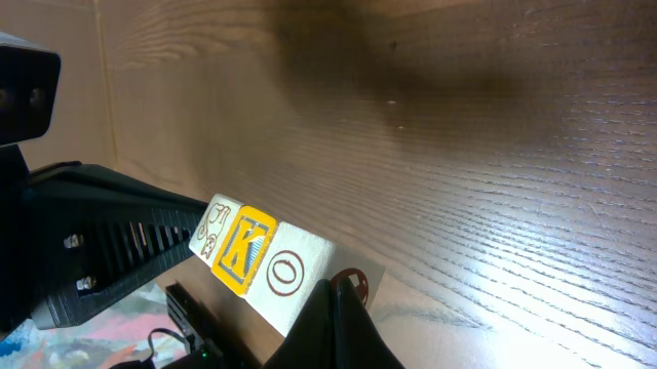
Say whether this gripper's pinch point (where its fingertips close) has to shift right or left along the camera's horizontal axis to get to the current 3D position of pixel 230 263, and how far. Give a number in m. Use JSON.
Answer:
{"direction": "left", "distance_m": 0.038}

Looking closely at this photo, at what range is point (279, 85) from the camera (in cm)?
30.6

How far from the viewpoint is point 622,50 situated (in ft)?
0.435

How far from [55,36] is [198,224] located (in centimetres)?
86.7

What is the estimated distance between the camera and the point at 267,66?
12.43 inches

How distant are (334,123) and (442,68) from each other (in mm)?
95

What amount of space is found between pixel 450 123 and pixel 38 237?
0.681 feet

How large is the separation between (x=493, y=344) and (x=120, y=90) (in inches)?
34.14

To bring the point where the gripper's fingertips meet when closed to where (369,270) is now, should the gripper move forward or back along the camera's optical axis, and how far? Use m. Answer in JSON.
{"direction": "forward", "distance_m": 0.020}

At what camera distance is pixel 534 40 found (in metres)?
0.154

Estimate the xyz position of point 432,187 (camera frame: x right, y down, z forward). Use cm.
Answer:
(6.6, 0.2, 20.6)

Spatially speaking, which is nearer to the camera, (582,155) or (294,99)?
(582,155)

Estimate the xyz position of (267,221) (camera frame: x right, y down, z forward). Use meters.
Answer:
(-0.023, 0.015, 0.130)

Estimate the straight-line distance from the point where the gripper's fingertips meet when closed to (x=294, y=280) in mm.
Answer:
20

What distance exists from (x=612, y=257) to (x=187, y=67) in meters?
0.486

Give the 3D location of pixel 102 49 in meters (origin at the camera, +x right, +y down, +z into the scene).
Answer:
(-0.537, -0.321, 0.792)

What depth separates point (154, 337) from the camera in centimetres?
51.2

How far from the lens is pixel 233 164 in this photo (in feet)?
1.303

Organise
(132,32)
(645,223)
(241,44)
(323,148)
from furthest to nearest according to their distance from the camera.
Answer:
(132,32), (241,44), (323,148), (645,223)

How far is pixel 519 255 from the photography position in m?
0.173

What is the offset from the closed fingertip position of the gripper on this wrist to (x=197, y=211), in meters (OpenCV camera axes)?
(-0.065, -0.020, 0.076)

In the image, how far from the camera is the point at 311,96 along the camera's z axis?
0.276m

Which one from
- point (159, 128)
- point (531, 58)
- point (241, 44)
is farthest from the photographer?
point (159, 128)

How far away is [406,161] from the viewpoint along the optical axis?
217 mm

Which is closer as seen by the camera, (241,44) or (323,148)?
(323,148)

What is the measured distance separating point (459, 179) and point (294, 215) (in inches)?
6.72

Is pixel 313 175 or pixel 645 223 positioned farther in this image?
pixel 313 175
